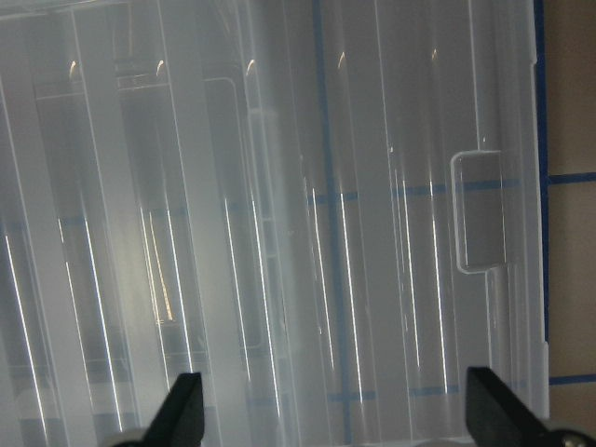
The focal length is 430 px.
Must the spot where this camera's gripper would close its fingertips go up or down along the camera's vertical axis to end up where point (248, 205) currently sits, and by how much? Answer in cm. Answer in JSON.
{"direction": "up", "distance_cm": 7.8}

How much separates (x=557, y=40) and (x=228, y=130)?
0.369 m

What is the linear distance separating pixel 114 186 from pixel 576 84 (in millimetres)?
521

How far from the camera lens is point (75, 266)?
49.7 centimetres

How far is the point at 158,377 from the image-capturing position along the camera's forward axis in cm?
51.5

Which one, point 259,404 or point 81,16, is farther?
point 259,404

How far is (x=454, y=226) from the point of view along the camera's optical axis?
0.493m

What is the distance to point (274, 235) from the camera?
49.6cm

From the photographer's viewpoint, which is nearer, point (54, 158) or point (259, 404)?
point (54, 158)

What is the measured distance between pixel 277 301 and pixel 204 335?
0.095 m

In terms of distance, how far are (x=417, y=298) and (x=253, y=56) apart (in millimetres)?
329

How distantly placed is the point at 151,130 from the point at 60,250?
6.86 inches

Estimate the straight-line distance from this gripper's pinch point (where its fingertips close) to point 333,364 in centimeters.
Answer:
37.3

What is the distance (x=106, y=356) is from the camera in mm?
511

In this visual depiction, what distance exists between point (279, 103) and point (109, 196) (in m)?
0.217

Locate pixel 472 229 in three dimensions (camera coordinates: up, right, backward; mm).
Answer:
(-7, 196, -493)

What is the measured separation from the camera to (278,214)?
1.617 feet

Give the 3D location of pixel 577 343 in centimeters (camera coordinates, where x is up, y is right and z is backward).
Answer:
(-14.1, 32.7, -50.8)

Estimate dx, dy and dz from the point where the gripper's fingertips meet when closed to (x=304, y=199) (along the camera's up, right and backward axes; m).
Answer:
(0.085, -0.007, -0.330)

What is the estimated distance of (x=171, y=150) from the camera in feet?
1.573

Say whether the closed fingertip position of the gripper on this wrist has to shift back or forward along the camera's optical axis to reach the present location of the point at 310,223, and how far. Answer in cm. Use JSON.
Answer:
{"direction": "forward", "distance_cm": 33.4}

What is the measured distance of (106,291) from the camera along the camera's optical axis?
501 mm

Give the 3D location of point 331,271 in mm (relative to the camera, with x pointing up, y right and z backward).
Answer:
(-55, 37, -501)

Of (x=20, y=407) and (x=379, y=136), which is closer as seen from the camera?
(x=379, y=136)

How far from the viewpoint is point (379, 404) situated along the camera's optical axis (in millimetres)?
521
